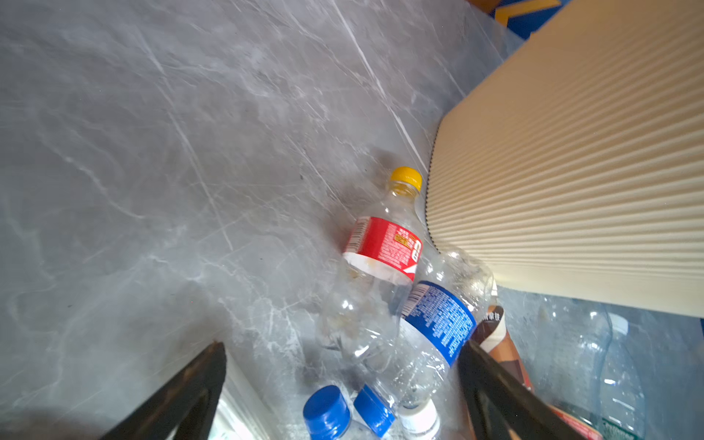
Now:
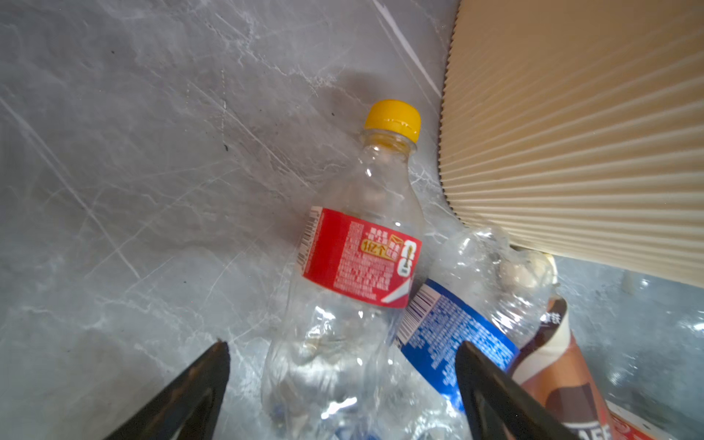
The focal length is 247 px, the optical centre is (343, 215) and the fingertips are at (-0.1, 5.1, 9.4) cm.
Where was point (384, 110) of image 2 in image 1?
[403, 172]
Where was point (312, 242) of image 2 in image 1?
[363, 234]
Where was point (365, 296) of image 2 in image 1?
[395, 265]
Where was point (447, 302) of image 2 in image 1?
[434, 289]
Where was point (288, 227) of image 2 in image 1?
[332, 234]
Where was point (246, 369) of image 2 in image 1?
[291, 332]
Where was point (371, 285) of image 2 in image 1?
[399, 259]
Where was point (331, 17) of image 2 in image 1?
[369, 117]
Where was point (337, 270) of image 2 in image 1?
[380, 248]
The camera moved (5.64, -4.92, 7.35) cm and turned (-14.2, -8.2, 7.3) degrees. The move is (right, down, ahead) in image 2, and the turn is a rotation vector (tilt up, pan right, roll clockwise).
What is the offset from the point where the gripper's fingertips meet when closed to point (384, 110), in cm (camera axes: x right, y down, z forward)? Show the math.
Same point in image 1: (403, 172)
Lens distortion: small
Without the rotation = (403, 172) rotated by (14.2, 8.2, -7.3) degrees = (438, 90)
Shift in x = 438 - 384 = 54 px
Pixels from centre = 438 - 343 = 95 px
Depth = (focal length * move right - pixels from centre * move ahead) / shift = (247 * 5.64 - 95 * 7.35) / 54 = (1393.08 - 698.25) / 54 = 694.83 / 54 = 12.9 cm
Right of the camera: about 2.1 cm
Down from the camera: about -5.1 cm
From the fingertips = (right, down, depth) - fingertips = (2.1, -5.1, 12.9) - (-0.1, 5.1, 9.4) = (2.2, -10.2, 3.5) cm
Between the fingers? no
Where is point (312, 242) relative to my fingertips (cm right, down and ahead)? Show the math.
Same point in image 1: (363, 234)
Lens distortion: small
Without the rotation = (363, 234) rotated by (14.2, 8.2, -7.3) degrees = (398, 167)
Shift in x = 398 - 312 = 86 px
Pixels from centre = 398 - 343 = 55 px
Depth = (focal length * move right - pixels from centre * move ahead) / shift = (247 * 5.64 - 55 * 7.35) / 86 = (1393.08 - 404.25) / 86 = 988.83 / 86 = 11.5 cm
Right of the camera = (x - centre x) * depth / focal length = (312 - 343) * 11.5 / 247 = -1.4 cm
Down from the camera = (y - centre y) * depth / focal length = (242 - 215) * 11.5 / 247 = 1.3 cm
From the fingertips = (right, down, depth) - fingertips = (-1.4, 1.3, 11.5) - (-0.1, 5.1, 9.4) = (-1.3, -3.8, 2.1) cm
Between the fingers? no
